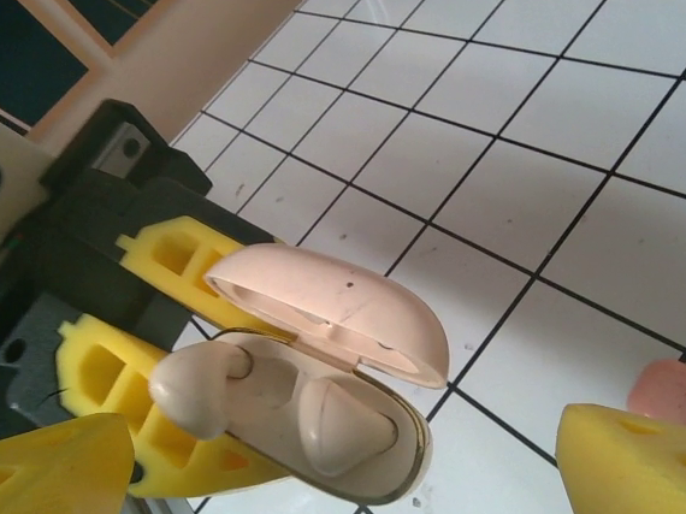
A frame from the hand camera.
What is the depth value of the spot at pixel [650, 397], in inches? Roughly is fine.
10 in.
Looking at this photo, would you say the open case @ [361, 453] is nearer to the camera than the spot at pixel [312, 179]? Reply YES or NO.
YES.
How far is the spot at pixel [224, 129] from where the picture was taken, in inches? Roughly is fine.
24 in.
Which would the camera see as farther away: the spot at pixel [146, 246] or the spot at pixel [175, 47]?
The spot at pixel [175, 47].
